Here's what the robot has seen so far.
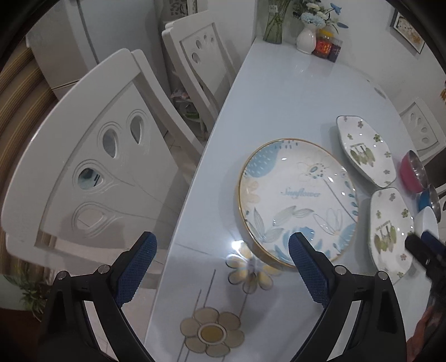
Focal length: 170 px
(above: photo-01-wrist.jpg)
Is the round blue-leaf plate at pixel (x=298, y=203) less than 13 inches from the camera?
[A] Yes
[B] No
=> A
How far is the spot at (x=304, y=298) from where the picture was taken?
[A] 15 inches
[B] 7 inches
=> B
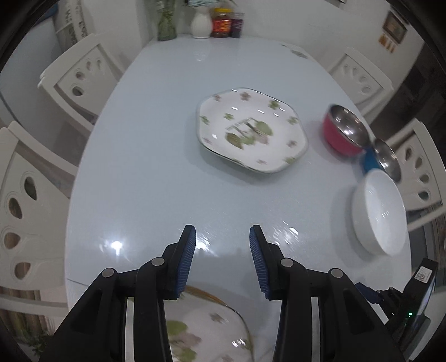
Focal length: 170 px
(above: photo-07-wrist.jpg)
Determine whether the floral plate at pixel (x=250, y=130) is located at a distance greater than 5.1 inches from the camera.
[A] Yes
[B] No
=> A
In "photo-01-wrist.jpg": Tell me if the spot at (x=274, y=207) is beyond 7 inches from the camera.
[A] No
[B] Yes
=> B
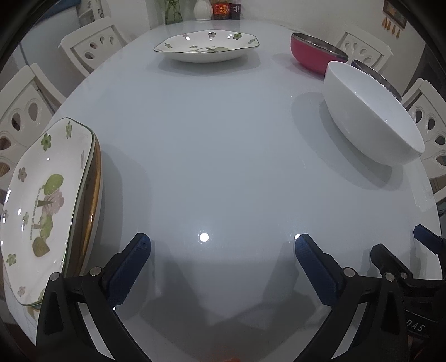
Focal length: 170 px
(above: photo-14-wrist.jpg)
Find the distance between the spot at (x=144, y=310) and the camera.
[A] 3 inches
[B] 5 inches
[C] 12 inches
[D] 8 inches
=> A
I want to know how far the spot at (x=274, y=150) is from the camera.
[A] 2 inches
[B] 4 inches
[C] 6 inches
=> C
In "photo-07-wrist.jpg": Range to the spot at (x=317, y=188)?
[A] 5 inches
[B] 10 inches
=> B
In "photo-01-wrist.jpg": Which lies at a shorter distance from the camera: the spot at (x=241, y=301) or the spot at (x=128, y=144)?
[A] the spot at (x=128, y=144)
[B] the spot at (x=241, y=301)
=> B
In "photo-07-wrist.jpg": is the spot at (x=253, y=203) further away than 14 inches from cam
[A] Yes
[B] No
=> B
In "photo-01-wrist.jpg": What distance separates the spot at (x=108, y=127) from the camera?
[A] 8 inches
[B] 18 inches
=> A
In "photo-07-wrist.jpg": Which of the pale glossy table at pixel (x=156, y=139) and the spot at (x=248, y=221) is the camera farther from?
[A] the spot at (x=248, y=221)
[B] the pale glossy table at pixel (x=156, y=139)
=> B
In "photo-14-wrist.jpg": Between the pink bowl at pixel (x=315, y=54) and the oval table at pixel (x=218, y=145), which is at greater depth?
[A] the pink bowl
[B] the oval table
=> A
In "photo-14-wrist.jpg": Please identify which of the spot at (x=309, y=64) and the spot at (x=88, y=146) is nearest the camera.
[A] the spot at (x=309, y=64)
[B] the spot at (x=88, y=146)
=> B
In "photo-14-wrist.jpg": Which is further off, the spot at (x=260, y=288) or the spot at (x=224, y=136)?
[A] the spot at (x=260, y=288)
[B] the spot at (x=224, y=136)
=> B
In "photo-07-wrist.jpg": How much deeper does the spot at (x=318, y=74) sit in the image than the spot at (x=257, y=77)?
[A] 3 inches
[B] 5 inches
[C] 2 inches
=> A
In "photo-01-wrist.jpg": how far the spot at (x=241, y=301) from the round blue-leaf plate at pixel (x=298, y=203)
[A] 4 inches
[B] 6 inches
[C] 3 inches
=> B
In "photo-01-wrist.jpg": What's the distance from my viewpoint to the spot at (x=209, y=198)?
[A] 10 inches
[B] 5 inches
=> A
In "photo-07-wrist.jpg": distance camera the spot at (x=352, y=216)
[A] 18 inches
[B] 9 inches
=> B
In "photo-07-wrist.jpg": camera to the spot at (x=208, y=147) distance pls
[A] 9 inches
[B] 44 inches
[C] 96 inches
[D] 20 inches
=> A
